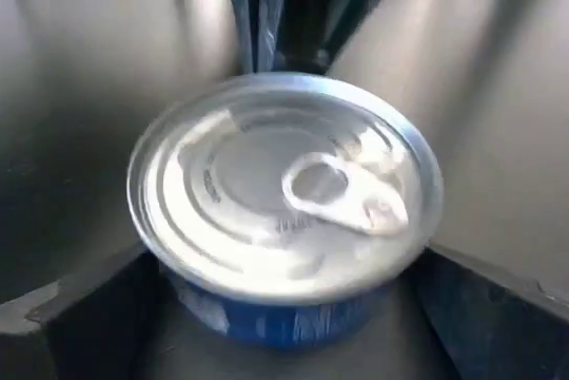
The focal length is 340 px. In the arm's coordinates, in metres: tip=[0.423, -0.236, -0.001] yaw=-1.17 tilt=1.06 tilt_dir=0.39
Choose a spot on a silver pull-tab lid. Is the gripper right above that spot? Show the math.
Silver pull-tab lid: at (283, 201)
Going straight down, the gripper lands at: (286, 252)
Gap right in the picture ≈ -0.003 m
Gap up in the picture ≈ -0.003 m
Picture right, in the arm's axes = (cos(yaw), sin(yaw)) = (cos(-1.17), sin(-1.17)) = (0.390, -0.921)
Picture up, in the arm's axes = (-sin(yaw), cos(yaw)) = (0.921, 0.390)
Move = gap right * picture right + gap up * picture up = -0.003 * (0.390, -0.921) + (-0.003) * (0.921, 0.390) = (-0.004, 0.002) m
Goal = tip + move = (0.423, -0.236) + (-0.004, 0.002) = (0.419, -0.234) m
Length of the move = sqrt((-0.004)^2 + 0.002^2) = 0.004 m
Lined up (within 0.02 m)? 0.004 < 0.02, so yes
